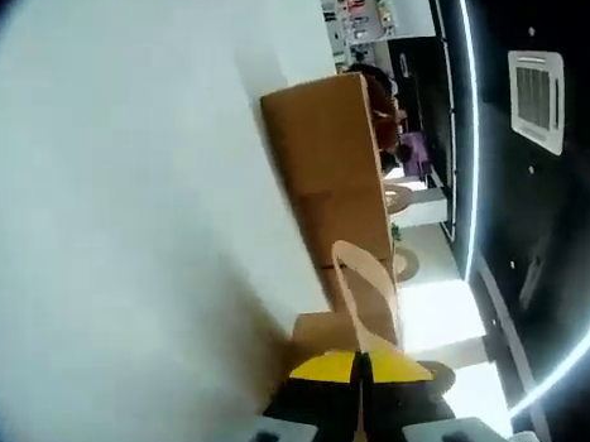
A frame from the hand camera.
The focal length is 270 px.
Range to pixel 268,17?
~0.229 m.

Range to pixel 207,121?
~0.132 m.

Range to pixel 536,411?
~1.621 m.

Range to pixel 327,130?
~0.204 m.

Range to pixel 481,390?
~2.876 m.

